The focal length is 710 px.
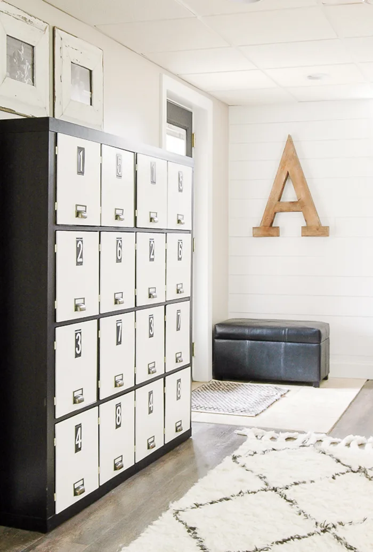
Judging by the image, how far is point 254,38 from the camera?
13.9ft

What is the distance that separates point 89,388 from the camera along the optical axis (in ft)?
10.1

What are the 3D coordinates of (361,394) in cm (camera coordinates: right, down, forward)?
(133, 90, 543)

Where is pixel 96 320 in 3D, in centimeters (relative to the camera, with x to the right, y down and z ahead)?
(-40, 20, 313)

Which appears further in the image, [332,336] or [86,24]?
[332,336]

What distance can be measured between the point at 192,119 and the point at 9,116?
9.14 ft

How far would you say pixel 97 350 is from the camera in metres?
3.14

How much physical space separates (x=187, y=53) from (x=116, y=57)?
20.6 inches

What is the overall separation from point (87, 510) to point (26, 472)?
1.21ft

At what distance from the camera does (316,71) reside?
5.08 m

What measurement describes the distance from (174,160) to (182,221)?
348 millimetres

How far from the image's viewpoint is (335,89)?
569cm

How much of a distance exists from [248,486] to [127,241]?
4.20 ft

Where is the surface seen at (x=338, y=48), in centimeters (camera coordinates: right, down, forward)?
(95, -142, 444)

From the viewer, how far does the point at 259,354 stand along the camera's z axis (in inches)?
229

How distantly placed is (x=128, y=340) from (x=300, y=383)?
2777 mm

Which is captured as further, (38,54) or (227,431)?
(227,431)

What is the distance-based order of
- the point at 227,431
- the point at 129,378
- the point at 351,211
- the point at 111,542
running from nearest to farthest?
the point at 111,542, the point at 129,378, the point at 227,431, the point at 351,211

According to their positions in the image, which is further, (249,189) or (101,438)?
(249,189)

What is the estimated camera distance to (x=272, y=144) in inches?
249

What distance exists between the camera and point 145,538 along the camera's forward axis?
273cm

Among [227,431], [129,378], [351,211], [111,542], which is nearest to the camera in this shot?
[111,542]

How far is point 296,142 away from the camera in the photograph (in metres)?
6.26
